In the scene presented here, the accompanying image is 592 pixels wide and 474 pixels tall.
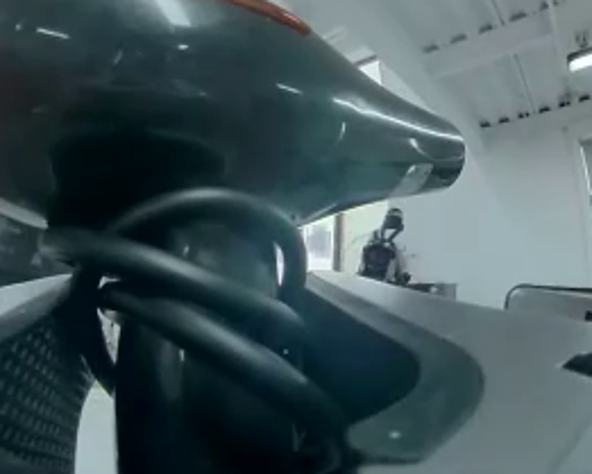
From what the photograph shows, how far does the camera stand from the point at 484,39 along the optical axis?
7.503ft

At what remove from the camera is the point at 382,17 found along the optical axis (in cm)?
198.3

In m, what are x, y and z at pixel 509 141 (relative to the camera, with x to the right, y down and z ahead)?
(2.589, -0.943, 3.905)

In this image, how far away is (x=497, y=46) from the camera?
7.355 feet

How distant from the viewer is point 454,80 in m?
2.983

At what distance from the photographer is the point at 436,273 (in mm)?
4400

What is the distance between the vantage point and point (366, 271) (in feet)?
11.409

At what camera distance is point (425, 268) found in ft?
14.714

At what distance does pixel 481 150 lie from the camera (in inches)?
160.80

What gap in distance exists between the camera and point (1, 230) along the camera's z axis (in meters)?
1.003

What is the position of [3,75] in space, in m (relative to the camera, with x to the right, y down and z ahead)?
(-0.077, -0.037, 0.062)
